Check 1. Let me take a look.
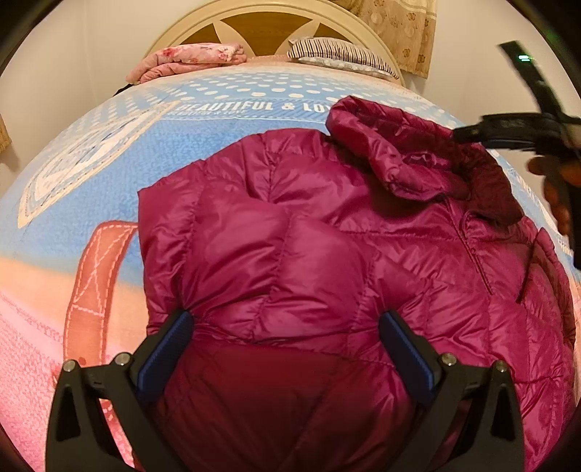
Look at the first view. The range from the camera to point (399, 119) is eighteen centimetres.
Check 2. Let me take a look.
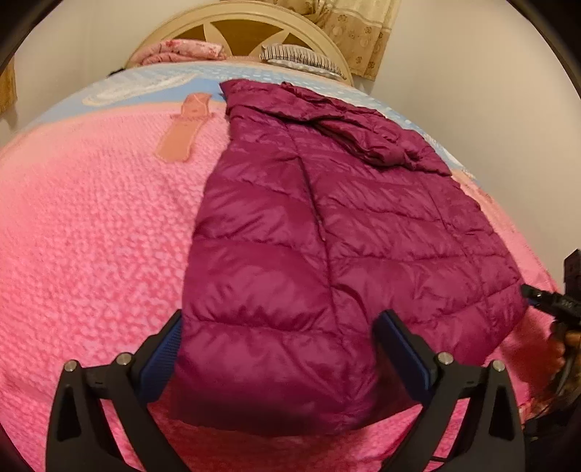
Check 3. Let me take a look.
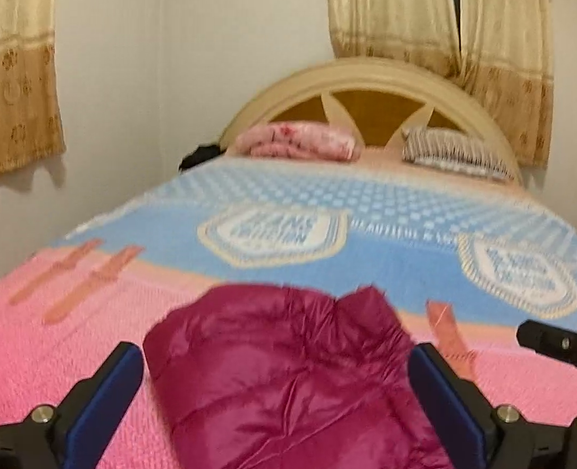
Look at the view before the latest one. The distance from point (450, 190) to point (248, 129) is twenty-nine centimetres.
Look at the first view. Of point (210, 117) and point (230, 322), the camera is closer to point (230, 322).
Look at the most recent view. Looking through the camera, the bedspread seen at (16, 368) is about twenty-nine centimetres away.
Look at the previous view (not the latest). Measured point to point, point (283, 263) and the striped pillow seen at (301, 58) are one hundred sixty centimetres apart.
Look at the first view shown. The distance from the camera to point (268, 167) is fifteen centimetres.
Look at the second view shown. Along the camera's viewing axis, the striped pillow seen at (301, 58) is one hundred eight centimetres out.
